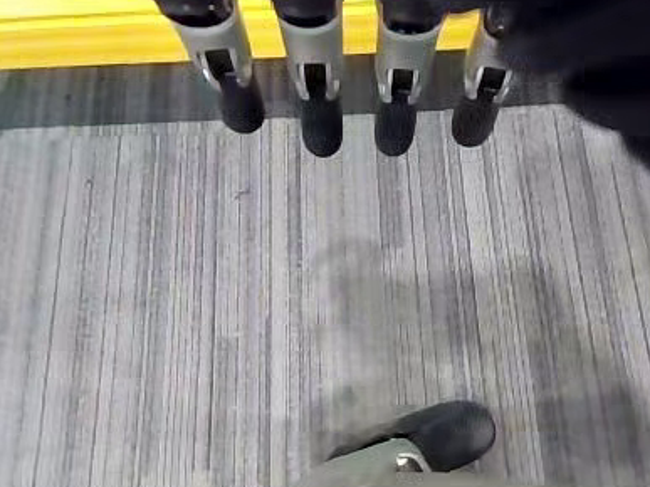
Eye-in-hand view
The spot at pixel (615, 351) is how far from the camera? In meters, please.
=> Roughly 0.533 m.
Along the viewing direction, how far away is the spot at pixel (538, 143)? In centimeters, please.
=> Roughly 62.1 cm.
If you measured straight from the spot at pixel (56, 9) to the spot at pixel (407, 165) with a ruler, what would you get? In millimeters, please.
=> Roughly 376 mm.
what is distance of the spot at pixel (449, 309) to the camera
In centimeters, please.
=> Roughly 56.9 cm.
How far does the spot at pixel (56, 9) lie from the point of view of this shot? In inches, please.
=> Roughly 18.2 in.
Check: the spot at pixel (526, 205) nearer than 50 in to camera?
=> Yep.
